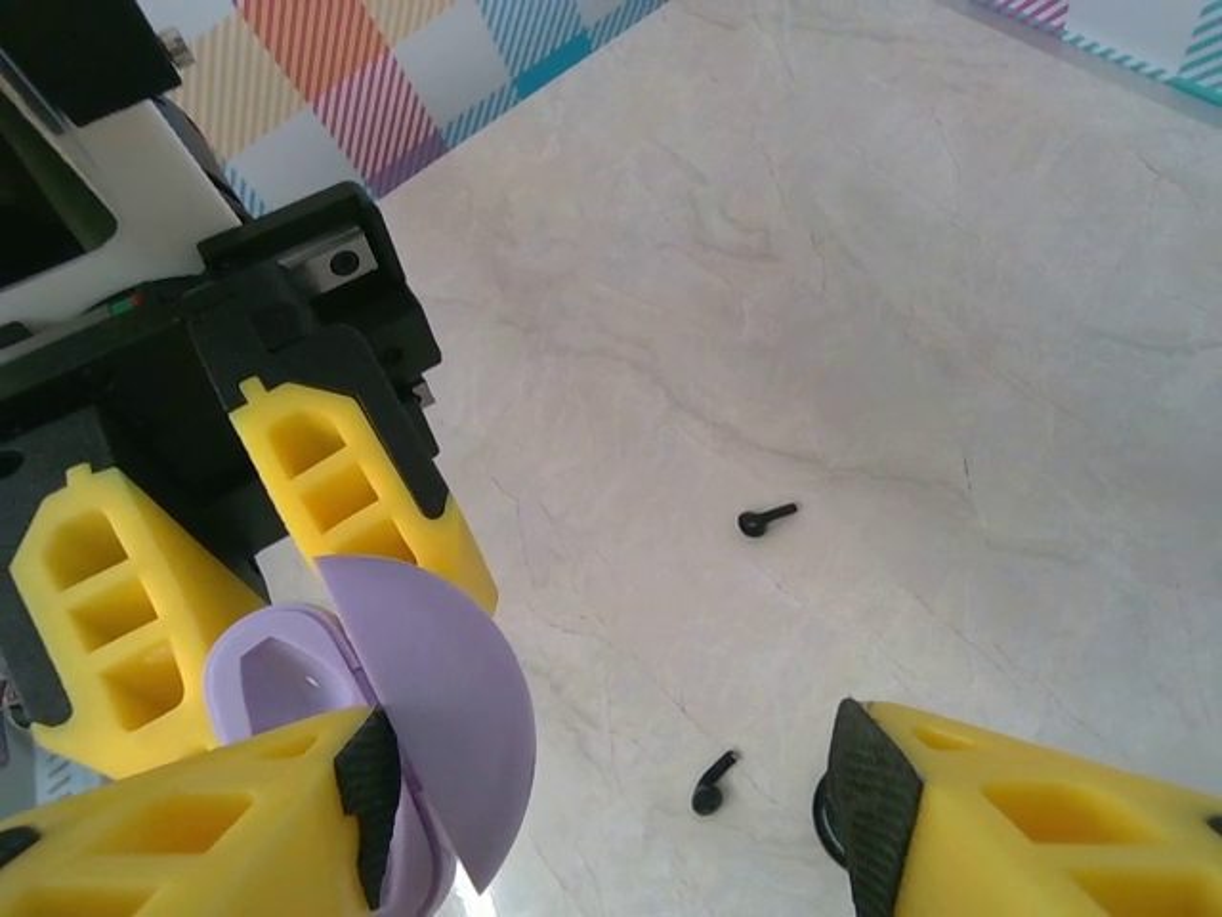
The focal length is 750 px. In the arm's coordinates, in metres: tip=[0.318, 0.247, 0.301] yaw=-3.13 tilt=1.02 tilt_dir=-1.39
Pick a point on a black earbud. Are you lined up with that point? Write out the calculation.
Black earbud: at (707, 797)
Going straight down, the gripper lands at: (787, 857)
Gap right in the picture ≈ -0.034 m
Gap up in the picture ≈ 0.025 m
Picture right, in the arm's axes = (cos(yaw), sin(yaw)) = (cos(-3.13), sin(-3.13)) = (-1.000, -0.012)
Picture up, in the arm's axes = (-sin(yaw), cos(yaw)) = (0.012, -1.000)
Move = gap right * picture right + gap up * picture up = -0.034 * (-1.000, -0.012) + 0.025 * (0.012, -1.000) = (0.034, -0.025) m
New position = tip + move = (0.318, 0.247) + (0.034, -0.025) = (0.352, 0.222) m
Length of the move = sqrt(0.034^2 + (-0.025)^2) = 0.042 m
Lined up (within 0.02 m)? 0.042 >= 0.02, so no
